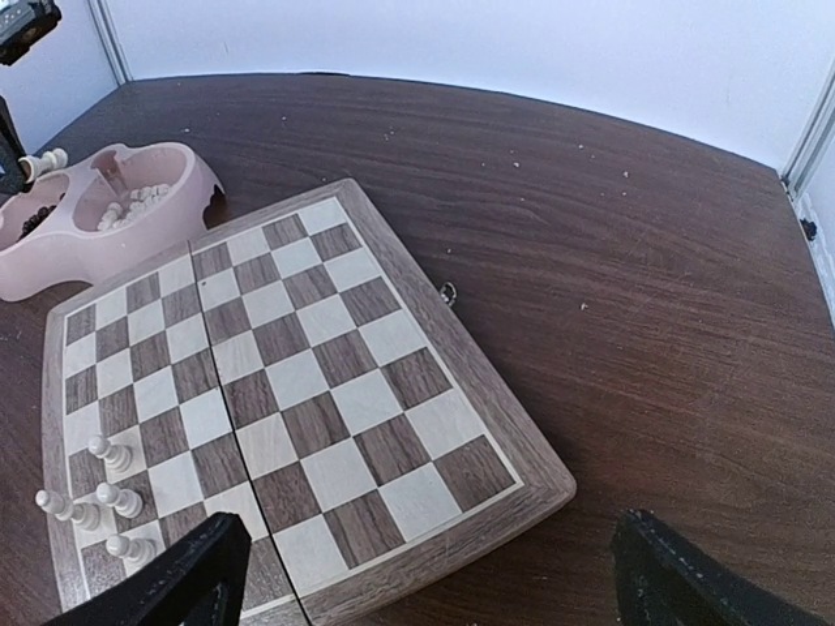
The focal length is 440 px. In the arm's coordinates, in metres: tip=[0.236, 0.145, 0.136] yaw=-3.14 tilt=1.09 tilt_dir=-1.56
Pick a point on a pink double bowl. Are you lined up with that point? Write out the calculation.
Pink double bowl: pixel (65, 251)
Where the gripper would land, going straight down: (438, 578)
Gap right in the image ≈ -0.323 m
Gap up in the image ≈ 0.219 m
Image right, in the arm's axes = (cos(yaw), sin(yaw)) = (cos(-3.14), sin(-3.14)) = (-1.000, -0.002)
Image up, in the arm's axes = (-sin(yaw), cos(yaw)) = (0.002, -1.000)
Move = gap right × image right + gap up × image up = -0.323 × (-1.000, -0.002) + 0.219 × (0.002, -1.000) = (0.323, -0.218) m
Target = tip + move = (0.236, 0.145) + (0.323, -0.218) = (0.559, -0.073) m
Length of the move = √(0.323² + (-0.218)²) = 0.390 m
Lined up (within 0.02 m)? 0.390 ≥ 0.02, so no
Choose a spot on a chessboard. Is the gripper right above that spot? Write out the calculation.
Chessboard: pixel (288, 381)
Where the gripper would land, going straight down: (438, 578)
Gap right in the image ≈ -0.081 m
Gap up in the image ≈ 0.103 m
Image right, in the arm's axes = (cos(yaw), sin(yaw)) = (cos(-3.14), sin(-3.14)) = (-1.000, -0.002)
Image up, in the arm's axes = (-sin(yaw), cos(yaw)) = (0.002, -1.000)
Move = gap right × image right + gap up × image up = -0.081 × (-1.000, -0.002) + 0.103 × (0.002, -1.000) = (0.081, -0.103) m
Target = tip + move = (0.236, 0.145) + (0.081, -0.103) = (0.317, 0.042) m
Length of the move = √(0.081² + (-0.103)²) = 0.131 m
Lined up (within 0.02 m)? 0.131 ≥ 0.02, so no
